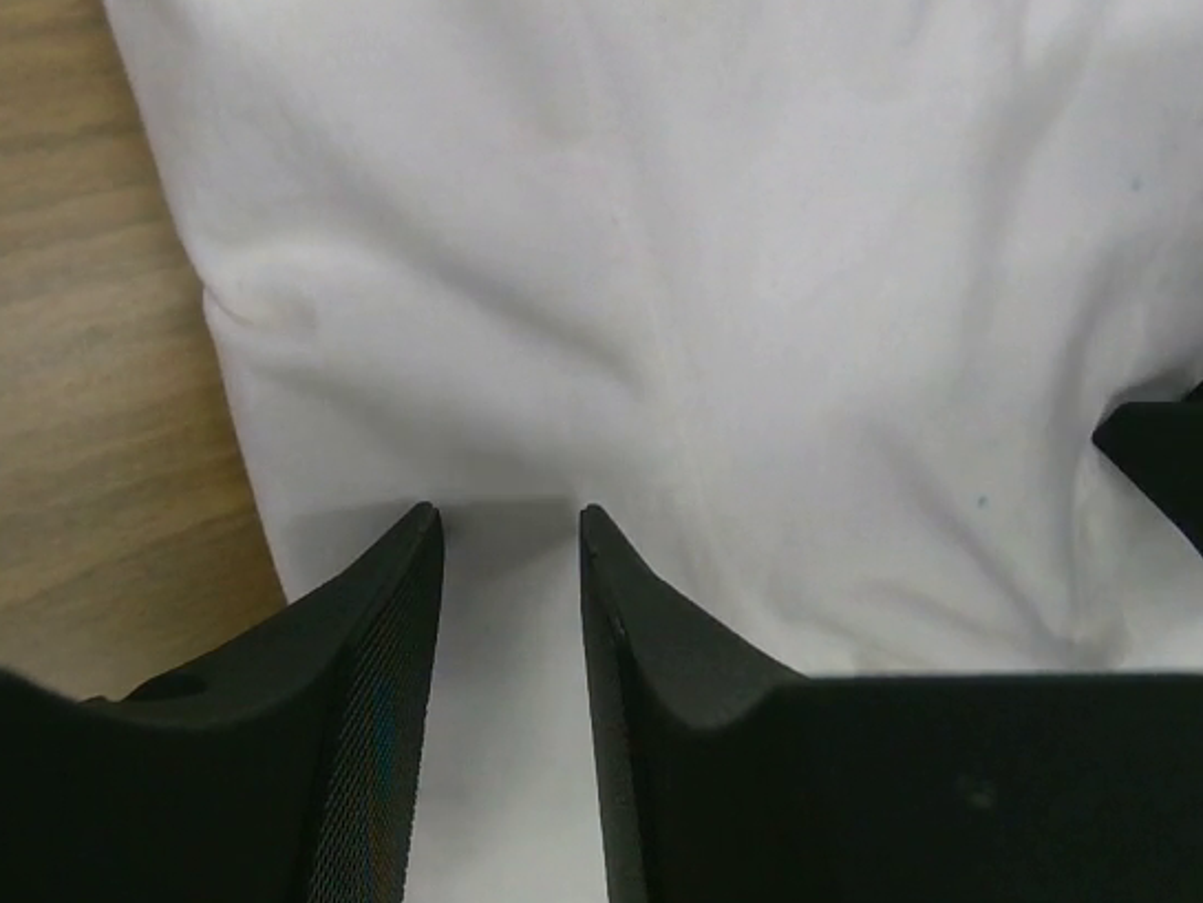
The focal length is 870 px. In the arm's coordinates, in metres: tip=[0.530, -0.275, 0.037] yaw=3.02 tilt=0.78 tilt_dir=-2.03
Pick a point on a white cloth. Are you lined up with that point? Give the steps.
White cloth: pixel (744, 210)
Going straight down, the gripper lands at: (489, 508)
Gap right in the image: about 0.049 m
Gap up in the image: about 0.054 m
Image right, in the arm's axes = (cos(yaw), sin(yaw)) = (cos(3.02), sin(3.02)) = (-0.993, 0.121)
Image up, in the arm's axes = (-sin(yaw), cos(yaw)) = (-0.121, -0.993)
Move = gap right * image right + gap up * image up = 0.049 * (-0.993, 0.121) + 0.054 * (-0.121, -0.993) = (-0.055, -0.048) m
Goal = tip + move = (0.530, -0.275) + (-0.055, -0.048) = (0.475, -0.323) m
Length of the move = sqrt((-0.055)^2 + (-0.048)^2) = 0.073 m
Lined up (within 0.02 m)? 0.073 >= 0.02, so no
